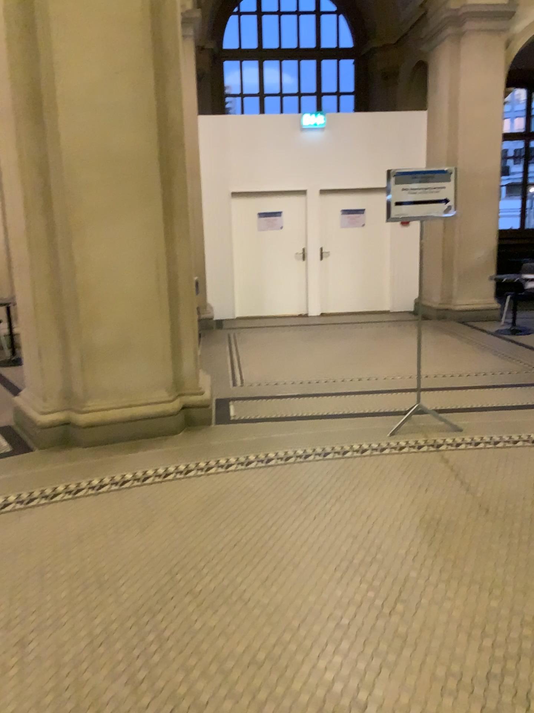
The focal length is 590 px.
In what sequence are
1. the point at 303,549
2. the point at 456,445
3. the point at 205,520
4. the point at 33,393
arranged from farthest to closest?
1. the point at 33,393
2. the point at 456,445
3. the point at 205,520
4. the point at 303,549

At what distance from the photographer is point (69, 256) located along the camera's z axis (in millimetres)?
3842

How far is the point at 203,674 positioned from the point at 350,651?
0.49 meters

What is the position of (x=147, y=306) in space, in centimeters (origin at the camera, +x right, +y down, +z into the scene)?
(-81, -29, 404)

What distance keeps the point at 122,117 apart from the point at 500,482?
10.3ft

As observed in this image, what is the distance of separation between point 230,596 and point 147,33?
131 inches

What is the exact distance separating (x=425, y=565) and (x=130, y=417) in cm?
231

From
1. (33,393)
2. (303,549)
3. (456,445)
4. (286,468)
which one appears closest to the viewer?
(303,549)

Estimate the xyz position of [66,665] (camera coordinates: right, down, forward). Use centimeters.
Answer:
(-65, 103, 193)

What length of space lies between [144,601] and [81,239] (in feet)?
7.84

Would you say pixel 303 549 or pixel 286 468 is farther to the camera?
pixel 286 468

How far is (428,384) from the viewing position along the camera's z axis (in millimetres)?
4926

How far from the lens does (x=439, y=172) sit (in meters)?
3.88

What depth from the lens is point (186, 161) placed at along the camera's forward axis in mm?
4078

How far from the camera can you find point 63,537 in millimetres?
2762

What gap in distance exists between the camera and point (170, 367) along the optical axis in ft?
13.8

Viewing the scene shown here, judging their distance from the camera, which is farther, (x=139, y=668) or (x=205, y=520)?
(x=205, y=520)

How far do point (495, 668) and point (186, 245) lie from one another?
3.19 meters

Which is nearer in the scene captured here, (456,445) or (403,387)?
(456,445)

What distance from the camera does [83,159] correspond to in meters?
3.72

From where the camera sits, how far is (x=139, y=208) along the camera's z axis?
389 centimetres

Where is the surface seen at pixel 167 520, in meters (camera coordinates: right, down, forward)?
(-0.49, 0.84, 2.90)

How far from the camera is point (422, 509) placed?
115 inches
